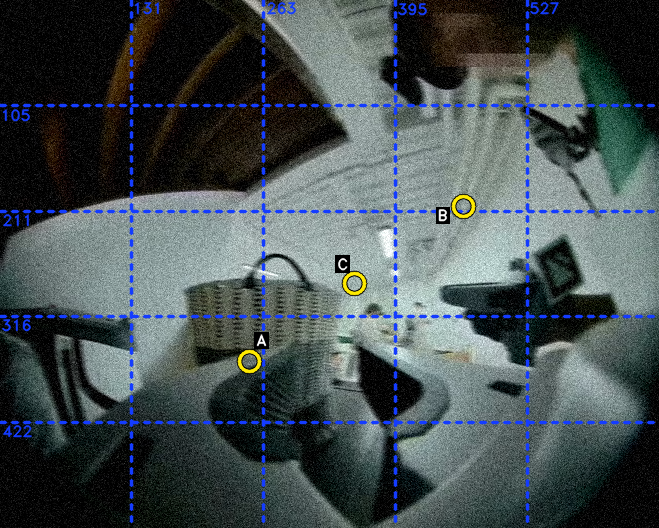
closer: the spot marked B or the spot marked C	the spot marked B
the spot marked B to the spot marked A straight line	7.4 feet
